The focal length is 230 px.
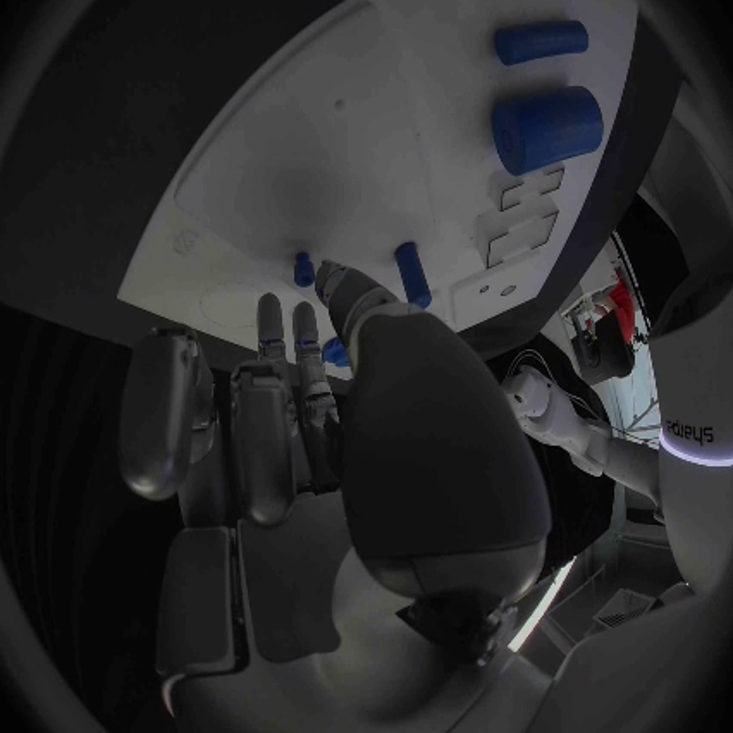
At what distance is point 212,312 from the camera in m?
0.170

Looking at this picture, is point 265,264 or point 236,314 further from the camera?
point 236,314

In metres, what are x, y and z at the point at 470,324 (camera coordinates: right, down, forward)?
(0.180, -0.057, 0.373)

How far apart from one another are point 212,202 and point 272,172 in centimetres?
3.1

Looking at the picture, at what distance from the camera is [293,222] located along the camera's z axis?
0.111 metres

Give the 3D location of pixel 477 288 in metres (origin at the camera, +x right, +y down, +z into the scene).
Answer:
(0.133, -0.074, 0.251)

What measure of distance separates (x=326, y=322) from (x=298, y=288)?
0.243ft

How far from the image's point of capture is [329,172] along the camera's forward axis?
9.3 cm

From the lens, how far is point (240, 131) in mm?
62

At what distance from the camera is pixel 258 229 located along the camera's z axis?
10.6cm

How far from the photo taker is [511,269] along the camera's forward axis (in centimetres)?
22.6

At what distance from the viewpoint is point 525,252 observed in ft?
0.691

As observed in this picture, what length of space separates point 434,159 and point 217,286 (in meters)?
0.166

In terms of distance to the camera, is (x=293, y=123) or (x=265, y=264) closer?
(x=293, y=123)

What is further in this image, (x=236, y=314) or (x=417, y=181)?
(x=236, y=314)

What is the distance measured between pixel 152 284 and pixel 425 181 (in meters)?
0.194

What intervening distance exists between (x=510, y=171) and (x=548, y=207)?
7.9 cm

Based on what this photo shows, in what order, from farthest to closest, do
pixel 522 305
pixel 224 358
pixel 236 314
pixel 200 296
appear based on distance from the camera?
1. pixel 522 305
2. pixel 224 358
3. pixel 236 314
4. pixel 200 296

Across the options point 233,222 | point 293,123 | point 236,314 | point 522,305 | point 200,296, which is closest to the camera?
point 293,123

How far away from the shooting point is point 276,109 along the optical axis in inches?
2.40

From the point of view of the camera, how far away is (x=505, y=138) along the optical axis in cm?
8.5

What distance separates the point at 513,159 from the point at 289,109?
0.358 ft

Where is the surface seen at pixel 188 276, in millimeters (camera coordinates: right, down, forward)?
(-126, -50, 128)
